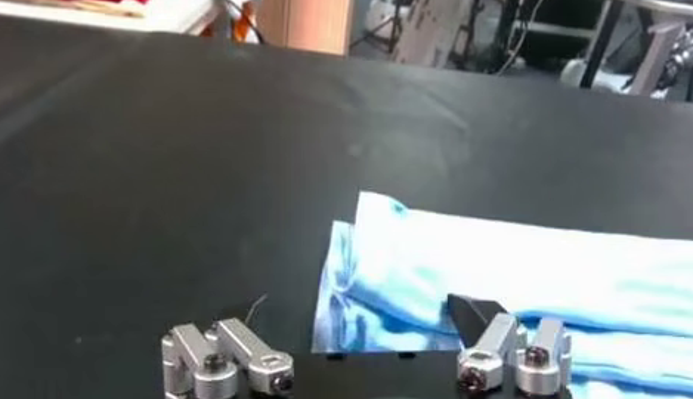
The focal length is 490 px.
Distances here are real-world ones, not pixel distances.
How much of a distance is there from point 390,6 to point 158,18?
320.2 cm

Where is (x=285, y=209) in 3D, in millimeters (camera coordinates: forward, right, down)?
(306, -38, 6)

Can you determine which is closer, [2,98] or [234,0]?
[2,98]

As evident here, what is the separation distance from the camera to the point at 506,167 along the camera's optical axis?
39.1 cm

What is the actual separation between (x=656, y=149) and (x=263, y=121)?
36.7 cm

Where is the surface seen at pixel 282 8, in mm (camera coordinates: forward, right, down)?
(1812, -240, -720)

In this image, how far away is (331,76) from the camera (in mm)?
513

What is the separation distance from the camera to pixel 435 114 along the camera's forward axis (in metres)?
0.463

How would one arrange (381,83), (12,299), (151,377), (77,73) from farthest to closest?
(381,83) → (77,73) → (12,299) → (151,377)

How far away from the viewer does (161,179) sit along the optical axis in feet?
1.036

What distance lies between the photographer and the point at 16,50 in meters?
0.465

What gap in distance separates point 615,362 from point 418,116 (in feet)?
0.900

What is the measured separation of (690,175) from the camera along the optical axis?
42.0 centimetres

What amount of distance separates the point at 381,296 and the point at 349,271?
0.066ft

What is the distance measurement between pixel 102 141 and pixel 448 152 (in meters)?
0.265

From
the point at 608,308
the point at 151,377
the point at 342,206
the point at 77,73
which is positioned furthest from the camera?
the point at 77,73

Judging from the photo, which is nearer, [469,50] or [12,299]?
[12,299]

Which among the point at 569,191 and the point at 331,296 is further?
the point at 569,191

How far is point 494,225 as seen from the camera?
294 millimetres

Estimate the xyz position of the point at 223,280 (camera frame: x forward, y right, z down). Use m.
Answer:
(0.248, -0.063, 0.041)

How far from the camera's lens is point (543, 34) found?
11.907ft

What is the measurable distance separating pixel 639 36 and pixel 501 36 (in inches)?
51.48

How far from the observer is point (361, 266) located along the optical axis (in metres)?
0.238
